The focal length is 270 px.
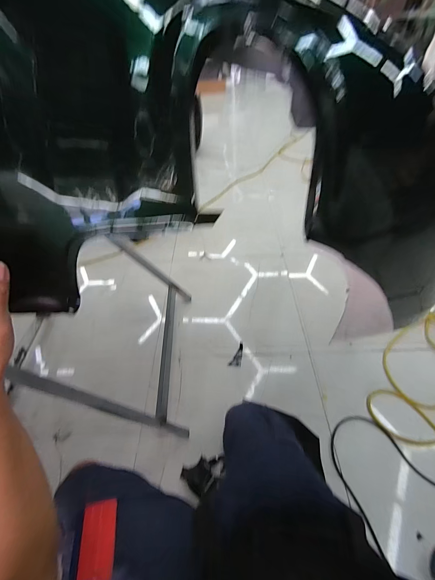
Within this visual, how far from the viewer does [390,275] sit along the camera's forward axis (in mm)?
598

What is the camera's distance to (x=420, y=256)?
49.0 centimetres

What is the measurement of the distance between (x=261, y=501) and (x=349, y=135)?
690 mm

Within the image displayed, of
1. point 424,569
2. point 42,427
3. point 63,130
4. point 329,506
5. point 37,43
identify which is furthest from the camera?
point 63,130

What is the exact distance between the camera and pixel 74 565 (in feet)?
1.379

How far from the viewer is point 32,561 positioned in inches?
10.45

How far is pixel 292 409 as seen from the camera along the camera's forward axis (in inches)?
35.85

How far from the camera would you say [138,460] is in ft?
2.668

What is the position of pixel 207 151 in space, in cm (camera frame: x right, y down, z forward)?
(-10.0, -132.3, 259.3)

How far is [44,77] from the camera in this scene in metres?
1.171

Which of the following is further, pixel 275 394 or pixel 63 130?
pixel 63 130

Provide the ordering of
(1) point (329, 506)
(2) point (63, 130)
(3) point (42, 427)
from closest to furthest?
(1) point (329, 506)
(3) point (42, 427)
(2) point (63, 130)

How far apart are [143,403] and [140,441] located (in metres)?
0.117

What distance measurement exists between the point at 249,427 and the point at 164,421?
28.7 cm

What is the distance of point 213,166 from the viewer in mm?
2545

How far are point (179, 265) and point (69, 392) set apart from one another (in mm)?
933

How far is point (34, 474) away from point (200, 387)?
2.344 ft

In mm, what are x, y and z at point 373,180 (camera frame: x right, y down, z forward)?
(286, -201, 497)

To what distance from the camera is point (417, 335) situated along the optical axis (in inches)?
41.30

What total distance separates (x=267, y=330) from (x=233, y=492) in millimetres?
668

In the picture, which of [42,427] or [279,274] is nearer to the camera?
[42,427]

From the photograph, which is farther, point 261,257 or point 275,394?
point 261,257

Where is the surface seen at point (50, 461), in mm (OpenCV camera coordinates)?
(-498, 512, 808)
